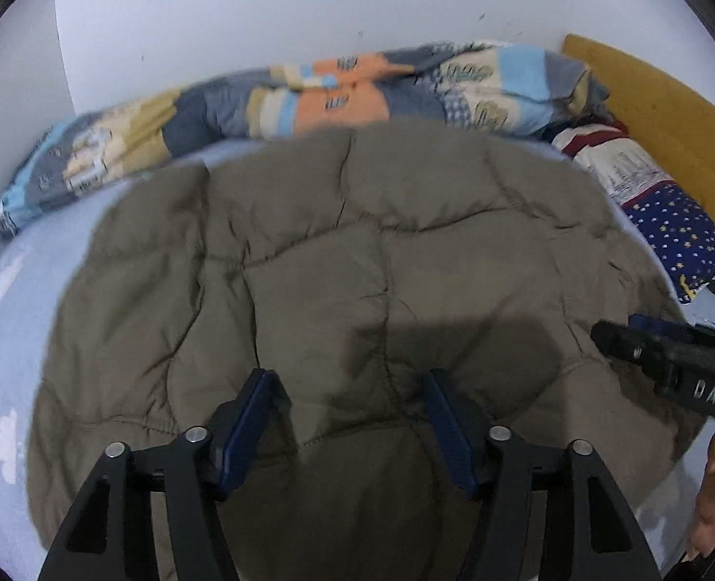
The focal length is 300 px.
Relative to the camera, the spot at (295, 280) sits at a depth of 136 millimetres.
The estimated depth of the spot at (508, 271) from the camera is 127 millimetres.
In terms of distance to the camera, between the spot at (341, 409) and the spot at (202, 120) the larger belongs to the spot at (202, 120).
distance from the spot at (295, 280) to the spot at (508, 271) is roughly 100 millimetres
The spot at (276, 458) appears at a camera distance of 94 millimetres.
